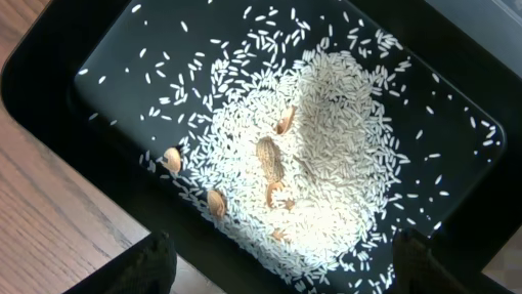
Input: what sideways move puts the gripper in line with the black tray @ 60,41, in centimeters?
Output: From here, 12.9 cm to the left.
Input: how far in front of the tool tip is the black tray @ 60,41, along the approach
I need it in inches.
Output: The black tray @ 60,41: 5.0 in.
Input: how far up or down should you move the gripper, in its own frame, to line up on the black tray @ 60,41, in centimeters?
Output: Shift 3.3 cm up.
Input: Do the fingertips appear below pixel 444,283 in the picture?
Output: No.
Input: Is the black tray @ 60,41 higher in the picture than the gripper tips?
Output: Yes.
